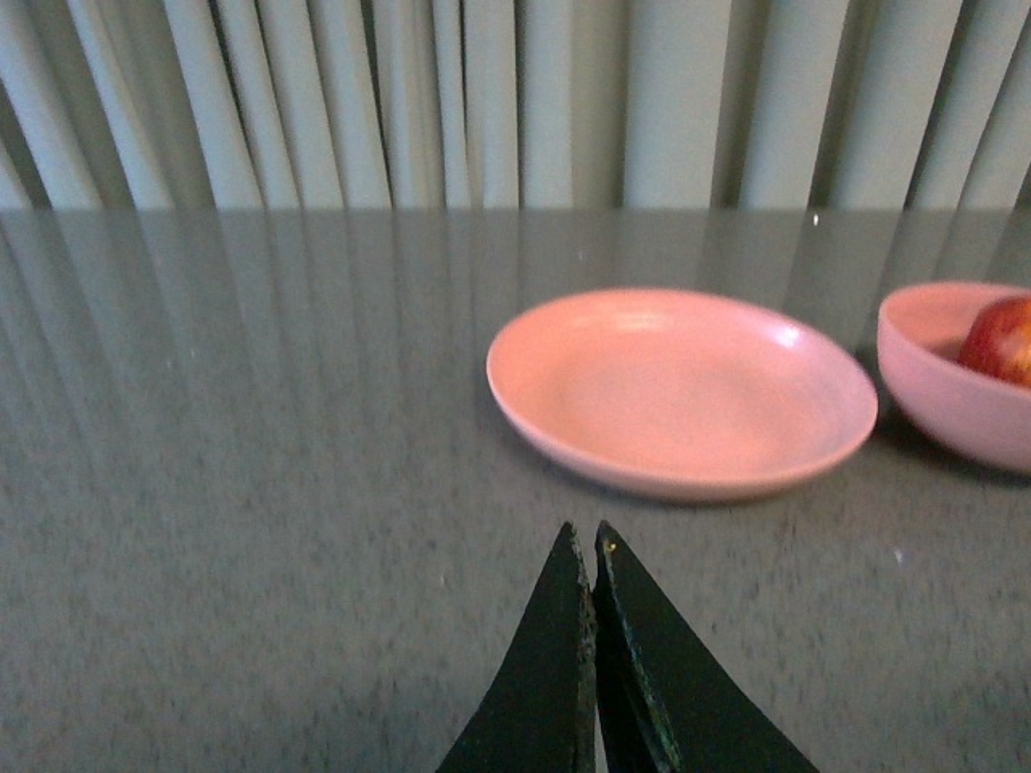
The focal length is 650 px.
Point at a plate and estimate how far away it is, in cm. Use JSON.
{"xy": [680, 390], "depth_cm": 35.6}
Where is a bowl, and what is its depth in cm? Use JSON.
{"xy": [962, 403], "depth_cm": 27.2}
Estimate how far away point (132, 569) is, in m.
0.251
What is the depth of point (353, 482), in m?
0.297
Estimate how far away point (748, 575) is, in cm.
24.7
